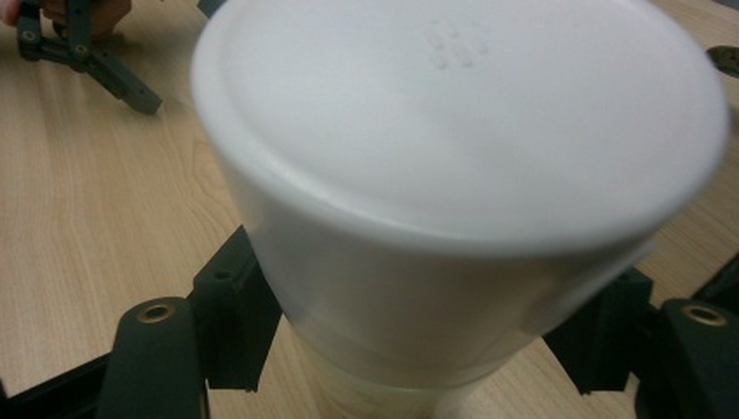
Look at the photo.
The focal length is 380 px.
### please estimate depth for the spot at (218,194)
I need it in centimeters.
20.3 centimeters.

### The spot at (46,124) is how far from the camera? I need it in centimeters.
24.0 centimeters.

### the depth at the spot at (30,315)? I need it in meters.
0.163 meters.

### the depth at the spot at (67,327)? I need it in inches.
6.3 inches.

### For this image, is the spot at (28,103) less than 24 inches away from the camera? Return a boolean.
True

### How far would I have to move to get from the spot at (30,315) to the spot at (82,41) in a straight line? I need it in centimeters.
15.8 centimeters.

